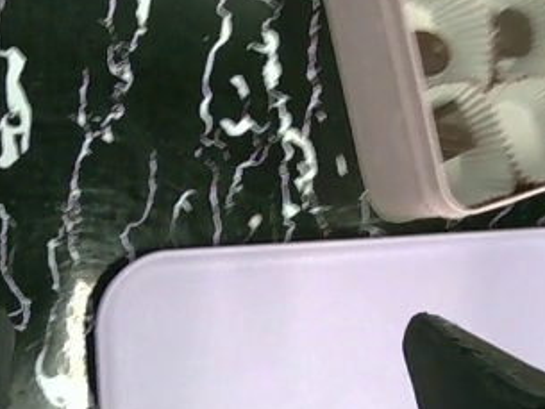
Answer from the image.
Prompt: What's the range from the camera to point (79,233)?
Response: 30.9 centimetres

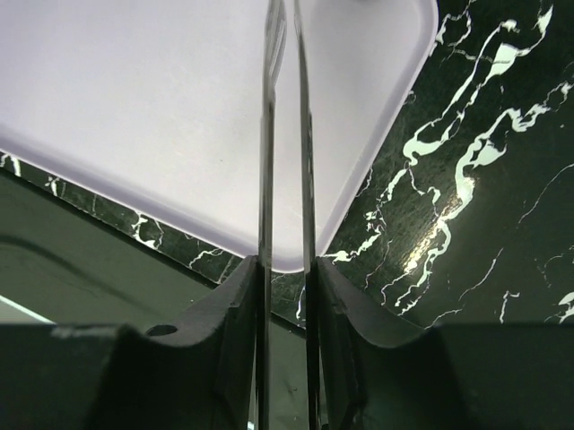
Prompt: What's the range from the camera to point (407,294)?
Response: 29.0 centimetres

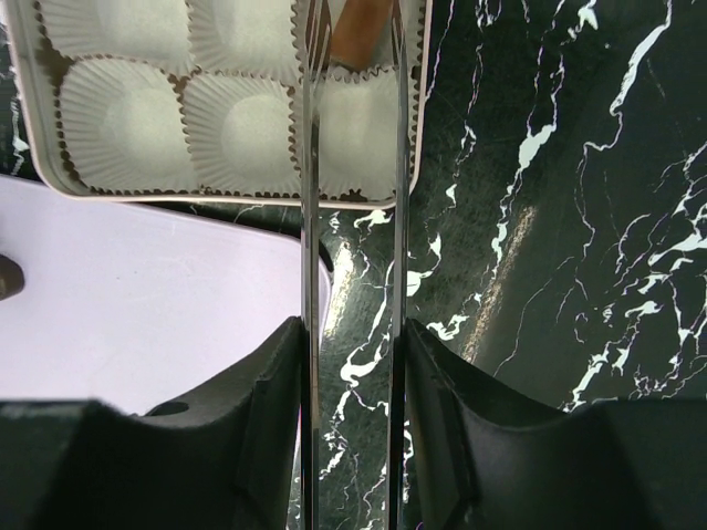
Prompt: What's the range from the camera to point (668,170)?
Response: 25.4 centimetres

